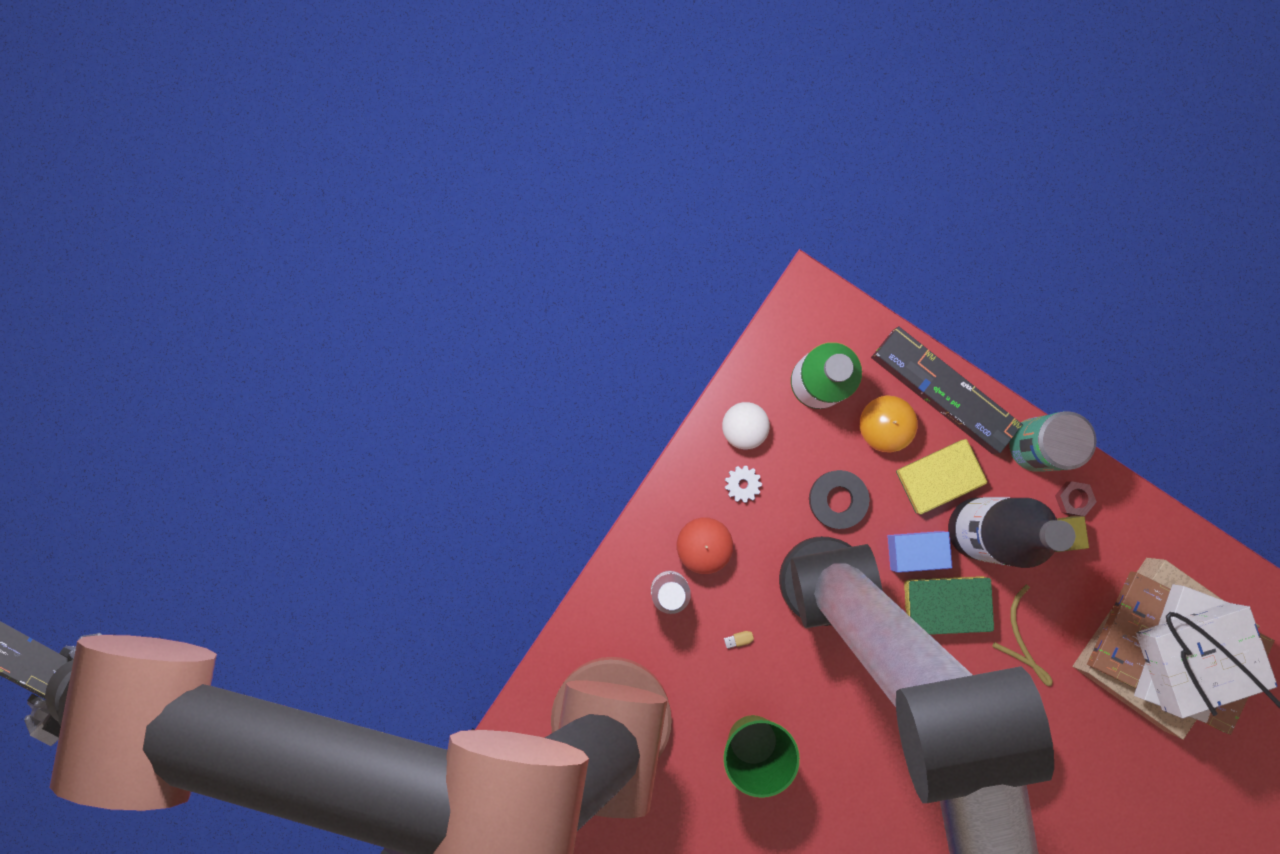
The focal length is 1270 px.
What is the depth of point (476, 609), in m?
2.203
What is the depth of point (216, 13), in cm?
226.3
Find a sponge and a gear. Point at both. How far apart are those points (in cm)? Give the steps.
Sponge: pixel (941, 476), depth ≈ 153.0 cm
Gear: pixel (748, 478), depth ≈ 154.2 cm
Gap across the image ≈ 23.2 cm
Depth gap = 154.2 - 153.0 = 1.2 cm
Straight-line distance = √(gap across the image² + depth gap²) = √(23.2² + 1.2²) = 23.2 cm
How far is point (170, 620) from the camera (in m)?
2.202
